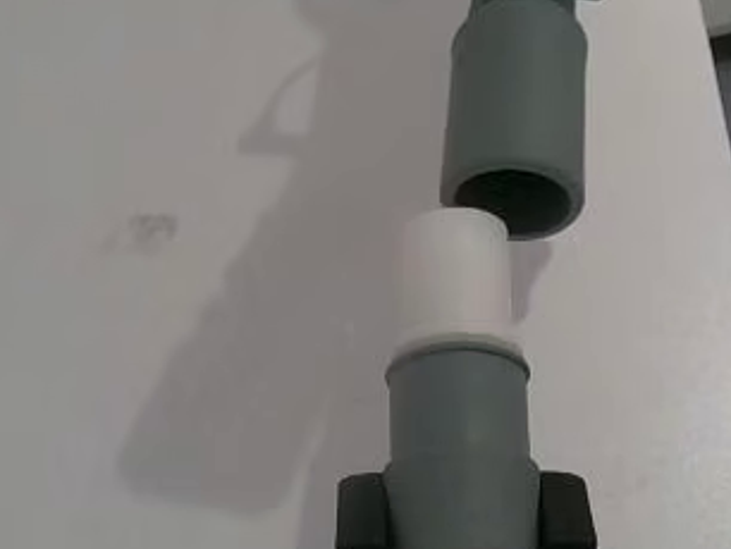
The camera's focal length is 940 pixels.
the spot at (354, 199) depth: 0.314m
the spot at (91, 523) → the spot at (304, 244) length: 0.108m
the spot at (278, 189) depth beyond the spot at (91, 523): 0.043m
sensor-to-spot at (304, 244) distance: 0.308m
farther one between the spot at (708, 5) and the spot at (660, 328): The spot at (708, 5)
